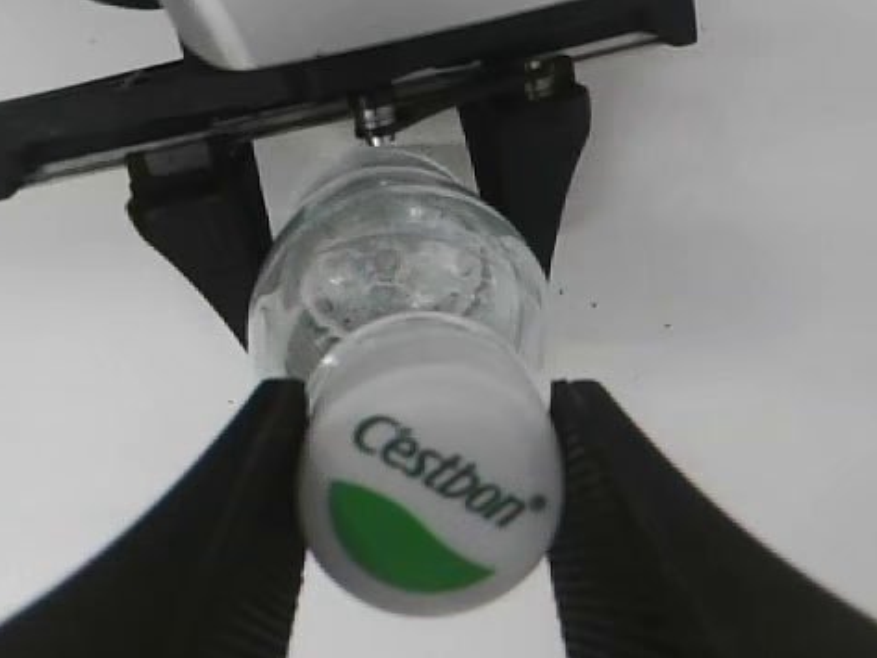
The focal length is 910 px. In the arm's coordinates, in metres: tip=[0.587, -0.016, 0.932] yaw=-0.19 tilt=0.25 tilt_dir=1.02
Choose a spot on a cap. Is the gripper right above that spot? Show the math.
Cap: pixel (429, 484)
Spot straight below the gripper: (431, 451)
Error right in the picture ≈ -0.003 m
Error up in the picture ≈ 0.004 m
Picture right, in the arm's axes = (cos(yaw), sin(yaw)) = (cos(-0.19), sin(-0.19)) = (0.982, -0.189)
Picture up, in the arm's axes = (-sin(yaw), cos(yaw)) = (0.189, 0.982)
Move = error right × picture right + error up × picture up = -0.003 × (0.982, -0.189) + 0.004 × (0.189, 0.982) = (-0.002, 0.004) m
Goal = tip + move = (0.587, -0.016) + (-0.002, 0.004) = (0.585, -0.012) m
Length of the move = √((-0.002)² + 0.004²) = 0.004 m
Lined up (within 0.02 m)? 0.004 < 0.02, so yes
